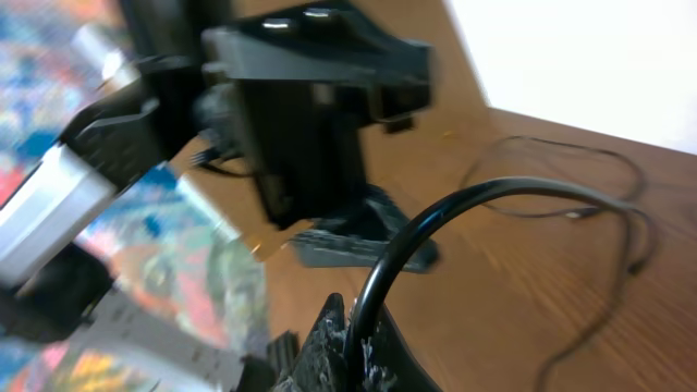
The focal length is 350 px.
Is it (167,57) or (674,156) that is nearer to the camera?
(167,57)

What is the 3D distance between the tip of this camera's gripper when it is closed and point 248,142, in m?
0.102

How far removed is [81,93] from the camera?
31.52 inches

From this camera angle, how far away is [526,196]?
67.1cm

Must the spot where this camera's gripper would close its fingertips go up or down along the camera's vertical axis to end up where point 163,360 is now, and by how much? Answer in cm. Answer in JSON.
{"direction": "down", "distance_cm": 15.8}

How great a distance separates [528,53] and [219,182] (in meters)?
0.799

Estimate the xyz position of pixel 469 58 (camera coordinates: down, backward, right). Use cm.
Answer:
(-37.4, -96.7, 34.3)

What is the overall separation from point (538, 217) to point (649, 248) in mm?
165

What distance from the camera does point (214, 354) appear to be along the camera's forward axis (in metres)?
0.458

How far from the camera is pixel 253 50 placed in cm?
13.0

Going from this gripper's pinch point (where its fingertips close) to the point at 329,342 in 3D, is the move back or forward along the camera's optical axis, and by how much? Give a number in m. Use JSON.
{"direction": "back", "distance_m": 0.025}

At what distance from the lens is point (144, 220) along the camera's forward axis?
93.8cm

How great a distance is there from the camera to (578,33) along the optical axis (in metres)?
0.608

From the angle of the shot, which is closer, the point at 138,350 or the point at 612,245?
the point at 138,350

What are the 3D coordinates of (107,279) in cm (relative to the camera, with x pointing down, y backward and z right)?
(9.6, -39.4, -26.8)

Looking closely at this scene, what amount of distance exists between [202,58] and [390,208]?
14.7 cm

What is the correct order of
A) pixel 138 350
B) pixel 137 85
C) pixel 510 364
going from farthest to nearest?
1. pixel 510 364
2. pixel 138 350
3. pixel 137 85

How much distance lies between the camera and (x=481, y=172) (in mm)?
805

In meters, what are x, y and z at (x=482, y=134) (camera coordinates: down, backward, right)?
(-0.157, -0.927, 0.362)

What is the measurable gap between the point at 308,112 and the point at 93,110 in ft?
0.506

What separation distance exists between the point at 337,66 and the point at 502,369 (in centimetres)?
48.2

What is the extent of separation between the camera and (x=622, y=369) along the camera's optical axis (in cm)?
39.1

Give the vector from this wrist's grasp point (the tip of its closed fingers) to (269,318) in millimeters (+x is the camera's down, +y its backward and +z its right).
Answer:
(251, -717, -174)

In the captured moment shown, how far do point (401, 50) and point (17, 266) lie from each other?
0.379m

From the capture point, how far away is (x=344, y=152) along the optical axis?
20.4 cm

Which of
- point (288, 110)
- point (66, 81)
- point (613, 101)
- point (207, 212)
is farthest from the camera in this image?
point (207, 212)

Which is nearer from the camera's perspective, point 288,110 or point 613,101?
point 288,110
